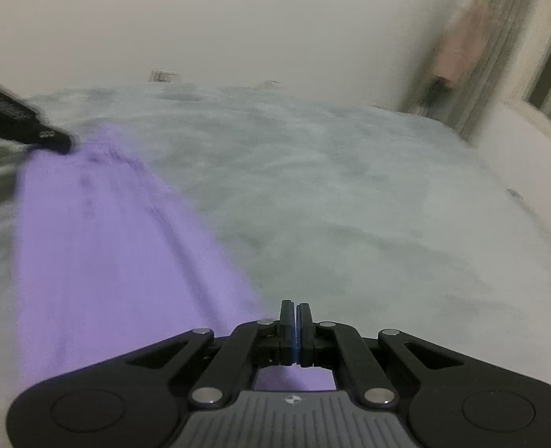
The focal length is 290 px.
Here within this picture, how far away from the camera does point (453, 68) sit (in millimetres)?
1403

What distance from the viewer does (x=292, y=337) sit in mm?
97

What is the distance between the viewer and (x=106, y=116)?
0.28 metres

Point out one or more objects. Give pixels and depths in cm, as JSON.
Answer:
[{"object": "garment", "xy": [105, 250], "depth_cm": 16.4}, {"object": "bed cover", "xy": [349, 203], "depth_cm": 31.2}]

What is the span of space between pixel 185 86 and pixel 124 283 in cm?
36.6

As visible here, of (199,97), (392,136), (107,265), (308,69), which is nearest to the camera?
(107,265)

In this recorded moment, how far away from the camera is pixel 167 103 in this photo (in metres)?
0.35

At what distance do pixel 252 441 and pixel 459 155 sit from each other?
3.369ft

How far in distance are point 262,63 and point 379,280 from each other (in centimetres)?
118.9

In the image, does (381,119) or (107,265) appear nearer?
(107,265)

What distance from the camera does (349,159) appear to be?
41.5cm

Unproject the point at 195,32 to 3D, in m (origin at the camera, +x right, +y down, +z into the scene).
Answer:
(-0.302, -0.708, 0.884)

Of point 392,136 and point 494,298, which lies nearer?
point 494,298

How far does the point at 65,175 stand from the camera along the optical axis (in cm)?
19.2

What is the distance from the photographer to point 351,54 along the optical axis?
53.75 inches

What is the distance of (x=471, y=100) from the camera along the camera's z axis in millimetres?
1543

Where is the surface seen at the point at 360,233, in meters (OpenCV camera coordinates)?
(0.082, 0.008, 0.276)

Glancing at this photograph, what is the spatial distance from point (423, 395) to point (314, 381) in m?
0.09
